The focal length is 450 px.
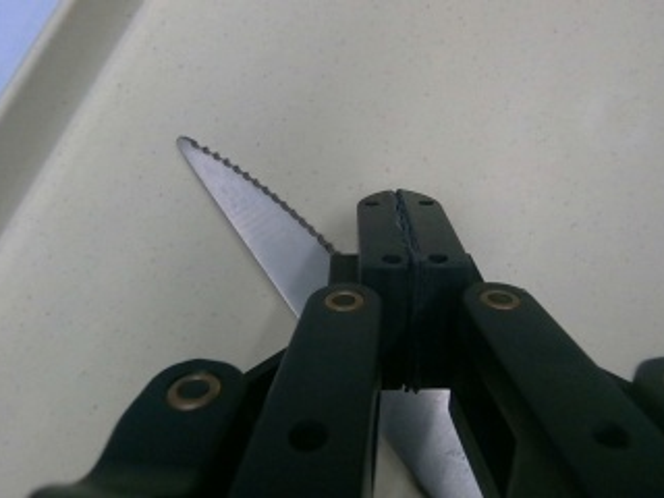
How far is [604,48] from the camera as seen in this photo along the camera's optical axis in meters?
0.12

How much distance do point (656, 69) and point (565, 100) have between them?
1.12 inches

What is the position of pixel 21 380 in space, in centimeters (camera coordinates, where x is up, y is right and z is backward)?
(-3.1, -7.4, -11.1)

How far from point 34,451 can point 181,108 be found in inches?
3.55

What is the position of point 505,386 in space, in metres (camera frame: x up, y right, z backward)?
(-0.018, 0.023, -0.058)

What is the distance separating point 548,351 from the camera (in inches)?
2.41

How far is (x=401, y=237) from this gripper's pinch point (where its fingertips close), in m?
0.02

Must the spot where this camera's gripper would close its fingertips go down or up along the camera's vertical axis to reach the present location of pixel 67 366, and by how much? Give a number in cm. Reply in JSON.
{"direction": "down", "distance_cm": 2.2}

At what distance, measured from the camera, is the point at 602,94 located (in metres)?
0.12

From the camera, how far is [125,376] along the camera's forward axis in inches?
4.37

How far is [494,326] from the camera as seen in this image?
0.220 feet

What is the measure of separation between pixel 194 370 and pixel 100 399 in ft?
0.20

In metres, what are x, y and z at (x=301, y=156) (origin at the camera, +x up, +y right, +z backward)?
(0.024, -0.008, -0.118)

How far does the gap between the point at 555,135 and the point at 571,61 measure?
23 millimetres

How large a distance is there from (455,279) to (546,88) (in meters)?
0.07

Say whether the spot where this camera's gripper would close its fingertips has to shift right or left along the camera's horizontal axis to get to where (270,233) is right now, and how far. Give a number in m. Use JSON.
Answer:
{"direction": "left", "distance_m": 0.032}

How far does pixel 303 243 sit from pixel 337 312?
34 mm

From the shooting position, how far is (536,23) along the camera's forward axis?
0.12 metres

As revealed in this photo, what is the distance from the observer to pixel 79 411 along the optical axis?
4.33 inches

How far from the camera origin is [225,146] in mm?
119

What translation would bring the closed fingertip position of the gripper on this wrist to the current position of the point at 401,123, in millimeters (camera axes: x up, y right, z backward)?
(40, 1, -7)

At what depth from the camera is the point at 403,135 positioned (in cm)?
11.3
